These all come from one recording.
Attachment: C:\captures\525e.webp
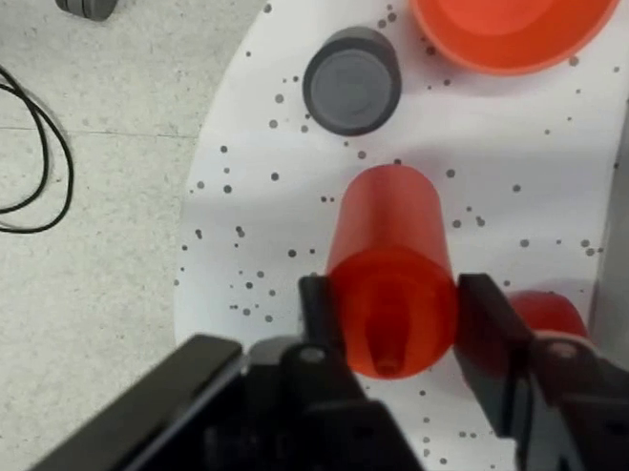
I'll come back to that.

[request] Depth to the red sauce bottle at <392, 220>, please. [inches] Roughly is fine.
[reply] 7 in
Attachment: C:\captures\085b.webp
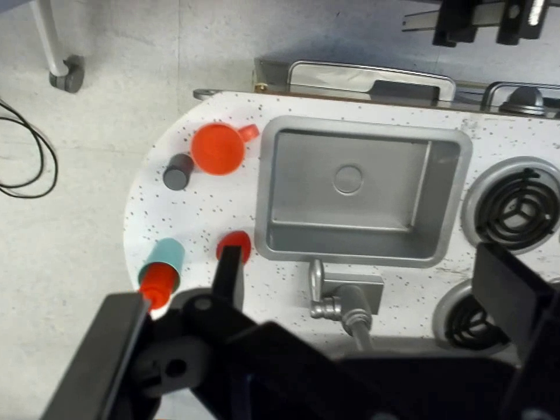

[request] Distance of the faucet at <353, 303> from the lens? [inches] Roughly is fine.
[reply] 20 in
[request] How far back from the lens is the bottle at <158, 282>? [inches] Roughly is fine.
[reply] 18 in
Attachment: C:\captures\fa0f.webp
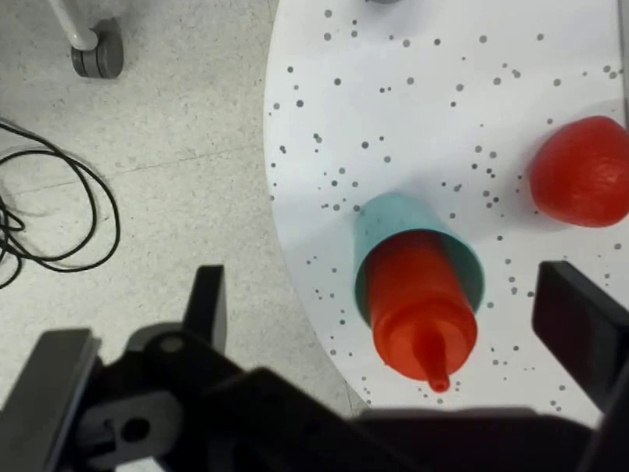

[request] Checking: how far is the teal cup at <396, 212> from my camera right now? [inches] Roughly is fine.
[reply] 10 in
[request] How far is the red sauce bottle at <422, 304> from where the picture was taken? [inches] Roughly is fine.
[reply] 7 in
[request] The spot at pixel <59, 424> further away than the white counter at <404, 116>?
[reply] No
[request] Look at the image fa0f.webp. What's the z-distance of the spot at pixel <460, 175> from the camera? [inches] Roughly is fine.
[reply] 10 in
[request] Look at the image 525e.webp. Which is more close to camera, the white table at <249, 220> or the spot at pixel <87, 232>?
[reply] The white table at <249, 220>
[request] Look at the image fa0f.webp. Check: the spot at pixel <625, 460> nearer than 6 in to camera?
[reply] Yes
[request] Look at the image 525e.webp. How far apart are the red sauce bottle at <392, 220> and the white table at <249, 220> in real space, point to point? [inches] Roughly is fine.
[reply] 4 in
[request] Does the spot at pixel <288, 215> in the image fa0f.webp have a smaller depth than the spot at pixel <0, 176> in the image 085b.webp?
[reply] Yes
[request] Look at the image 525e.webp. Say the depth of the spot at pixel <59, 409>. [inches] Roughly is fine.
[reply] 39 in
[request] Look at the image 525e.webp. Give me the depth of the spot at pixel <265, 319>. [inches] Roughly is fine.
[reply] 11 in
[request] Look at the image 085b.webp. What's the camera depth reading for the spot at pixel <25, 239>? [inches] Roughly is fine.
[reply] 44 in
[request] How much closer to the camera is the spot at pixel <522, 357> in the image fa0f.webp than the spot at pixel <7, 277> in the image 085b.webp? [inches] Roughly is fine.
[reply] 34 in
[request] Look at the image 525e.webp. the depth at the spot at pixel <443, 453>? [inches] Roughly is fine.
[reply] 12 in
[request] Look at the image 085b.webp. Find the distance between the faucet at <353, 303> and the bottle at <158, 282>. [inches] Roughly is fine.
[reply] 9 in
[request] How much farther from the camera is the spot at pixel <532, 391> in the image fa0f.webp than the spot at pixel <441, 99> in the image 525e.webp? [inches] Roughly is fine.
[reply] 2 in
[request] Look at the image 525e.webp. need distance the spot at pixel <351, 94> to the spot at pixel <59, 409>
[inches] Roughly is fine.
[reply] 36 in
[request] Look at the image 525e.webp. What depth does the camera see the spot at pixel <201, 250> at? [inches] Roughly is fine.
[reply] 11 in
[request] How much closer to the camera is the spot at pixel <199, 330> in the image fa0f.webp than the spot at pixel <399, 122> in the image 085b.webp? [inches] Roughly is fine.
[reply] 15 in
